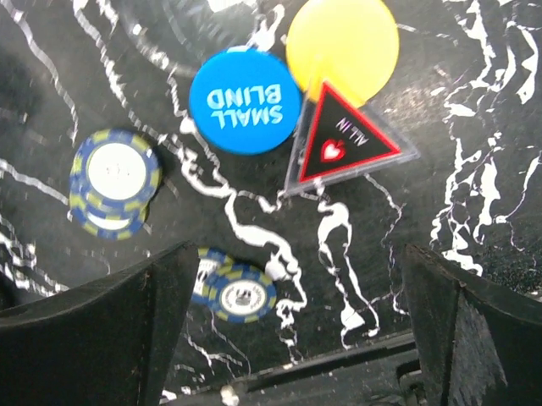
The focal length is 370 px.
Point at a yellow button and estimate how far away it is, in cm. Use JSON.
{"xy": [341, 40], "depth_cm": 16.2}
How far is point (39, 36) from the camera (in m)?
0.163
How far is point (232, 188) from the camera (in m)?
0.198
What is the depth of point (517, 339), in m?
0.066
